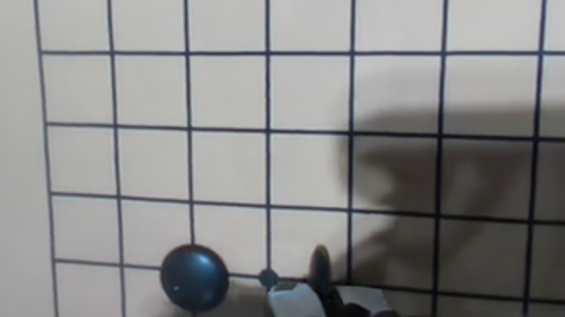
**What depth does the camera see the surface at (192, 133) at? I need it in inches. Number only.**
9.0

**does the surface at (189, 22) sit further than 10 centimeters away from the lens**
Yep.

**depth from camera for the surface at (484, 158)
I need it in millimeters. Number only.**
218

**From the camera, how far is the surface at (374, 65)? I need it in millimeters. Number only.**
217

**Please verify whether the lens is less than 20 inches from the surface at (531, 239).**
Yep.

